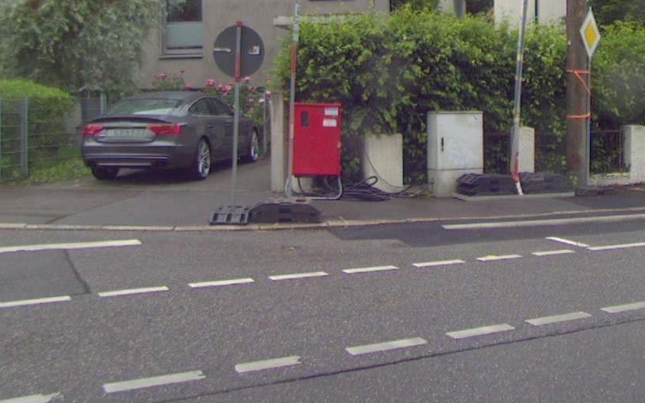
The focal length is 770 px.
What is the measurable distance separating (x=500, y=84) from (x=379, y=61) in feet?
6.97

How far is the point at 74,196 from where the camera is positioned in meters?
10.6

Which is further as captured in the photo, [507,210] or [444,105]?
[444,105]

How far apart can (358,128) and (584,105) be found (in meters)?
4.18

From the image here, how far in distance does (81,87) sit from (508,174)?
1099 centimetres

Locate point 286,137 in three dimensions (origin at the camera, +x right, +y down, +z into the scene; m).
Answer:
(-0.41, -0.73, 9.12)

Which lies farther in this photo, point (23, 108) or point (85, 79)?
point (85, 79)

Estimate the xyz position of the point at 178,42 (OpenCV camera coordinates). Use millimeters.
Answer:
(-3581, -3814, 19377)

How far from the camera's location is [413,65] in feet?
36.2

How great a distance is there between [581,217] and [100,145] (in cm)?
709

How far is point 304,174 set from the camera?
37.2ft

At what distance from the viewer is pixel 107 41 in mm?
15154

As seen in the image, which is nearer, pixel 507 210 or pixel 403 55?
pixel 507 210

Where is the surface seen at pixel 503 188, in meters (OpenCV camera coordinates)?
(2.64, -0.18, 11.13)

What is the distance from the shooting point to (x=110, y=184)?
38.7 feet

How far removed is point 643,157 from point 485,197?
4558 millimetres

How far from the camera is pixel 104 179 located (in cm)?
1221

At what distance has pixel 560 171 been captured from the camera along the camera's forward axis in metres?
12.3

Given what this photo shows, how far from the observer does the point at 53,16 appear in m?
14.6

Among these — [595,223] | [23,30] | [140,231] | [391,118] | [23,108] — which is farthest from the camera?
[23,30]

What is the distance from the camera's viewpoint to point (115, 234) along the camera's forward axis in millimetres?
8219

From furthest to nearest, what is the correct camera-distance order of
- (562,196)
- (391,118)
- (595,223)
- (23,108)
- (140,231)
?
(23,108), (391,118), (562,196), (595,223), (140,231)

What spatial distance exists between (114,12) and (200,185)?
5.34 m
